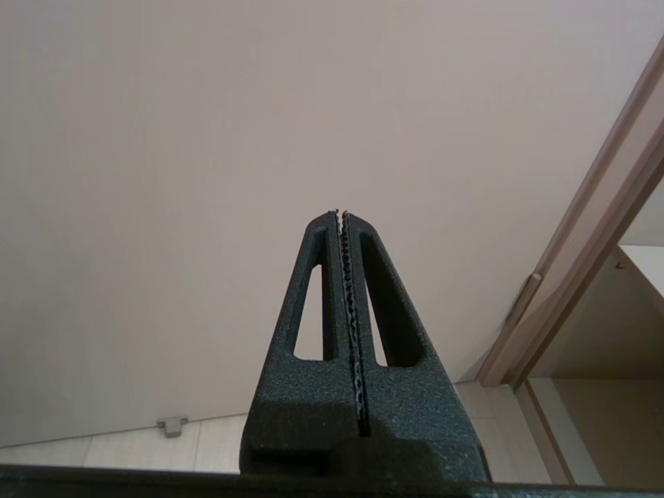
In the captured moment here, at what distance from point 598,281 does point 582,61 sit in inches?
13.80

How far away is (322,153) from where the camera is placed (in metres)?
0.427

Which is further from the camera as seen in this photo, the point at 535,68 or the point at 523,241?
the point at 523,241

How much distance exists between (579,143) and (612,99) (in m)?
0.050

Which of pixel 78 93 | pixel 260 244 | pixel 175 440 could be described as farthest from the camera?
pixel 175 440

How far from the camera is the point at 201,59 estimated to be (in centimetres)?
34.0

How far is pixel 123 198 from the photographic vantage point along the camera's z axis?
40.3 centimetres

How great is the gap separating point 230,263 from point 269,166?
0.133 meters

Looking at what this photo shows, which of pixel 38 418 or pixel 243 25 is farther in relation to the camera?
pixel 38 418

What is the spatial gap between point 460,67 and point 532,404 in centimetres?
67.1

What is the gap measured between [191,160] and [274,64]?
4.42 inches

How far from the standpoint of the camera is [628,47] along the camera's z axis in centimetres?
43.7

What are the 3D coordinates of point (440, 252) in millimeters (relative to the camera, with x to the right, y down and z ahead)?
(135, 5, 579)

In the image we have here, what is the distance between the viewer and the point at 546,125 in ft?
1.561

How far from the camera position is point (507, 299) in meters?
0.700

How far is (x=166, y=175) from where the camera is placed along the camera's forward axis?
15.70 inches

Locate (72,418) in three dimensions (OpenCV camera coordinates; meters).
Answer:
(-0.392, 0.256, 0.638)

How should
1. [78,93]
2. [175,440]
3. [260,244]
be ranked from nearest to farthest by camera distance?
[78,93] < [260,244] < [175,440]

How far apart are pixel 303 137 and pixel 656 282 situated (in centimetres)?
46.9

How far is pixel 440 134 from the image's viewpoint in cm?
44.8

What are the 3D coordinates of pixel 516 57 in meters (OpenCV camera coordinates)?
(0.163, -0.171, 0.411)

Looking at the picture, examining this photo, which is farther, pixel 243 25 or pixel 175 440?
pixel 175 440

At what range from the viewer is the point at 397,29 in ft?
1.194
